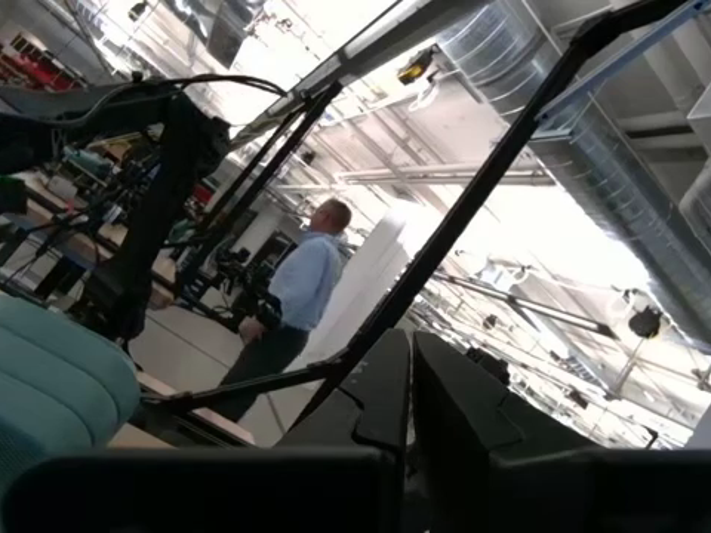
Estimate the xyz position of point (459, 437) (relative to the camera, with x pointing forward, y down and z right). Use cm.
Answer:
(6.7, 2.4, 1.5)

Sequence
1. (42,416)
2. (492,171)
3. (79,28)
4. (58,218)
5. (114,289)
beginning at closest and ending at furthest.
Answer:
(42,416) < (114,289) < (492,171) < (58,218) < (79,28)

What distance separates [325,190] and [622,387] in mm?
3724

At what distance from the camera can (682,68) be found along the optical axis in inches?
85.69

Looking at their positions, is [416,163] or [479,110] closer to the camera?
[479,110]

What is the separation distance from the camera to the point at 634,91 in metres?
2.557

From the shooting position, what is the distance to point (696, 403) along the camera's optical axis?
12.241 feet

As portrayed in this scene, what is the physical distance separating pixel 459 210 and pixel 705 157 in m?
2.506

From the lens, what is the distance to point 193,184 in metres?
0.586

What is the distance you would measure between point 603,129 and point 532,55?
601 mm

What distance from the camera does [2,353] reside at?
8.48 inches

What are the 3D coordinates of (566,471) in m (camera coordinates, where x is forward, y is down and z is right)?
(0.040, 0.018, 0.018)

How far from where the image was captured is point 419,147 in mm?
4674

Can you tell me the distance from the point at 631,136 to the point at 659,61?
75.2 cm

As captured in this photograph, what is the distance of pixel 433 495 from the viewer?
83 millimetres

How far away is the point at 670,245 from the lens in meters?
2.971

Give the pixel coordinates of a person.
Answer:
[292,289]

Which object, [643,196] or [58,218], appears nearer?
[58,218]
